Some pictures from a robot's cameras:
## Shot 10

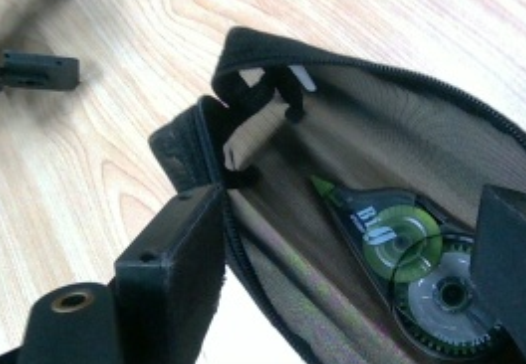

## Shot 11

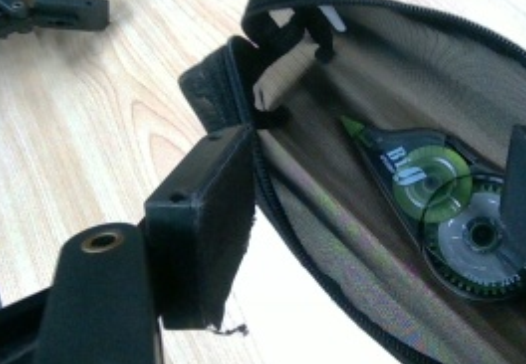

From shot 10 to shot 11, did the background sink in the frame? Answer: No
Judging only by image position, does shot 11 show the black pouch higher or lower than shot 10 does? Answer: Higher
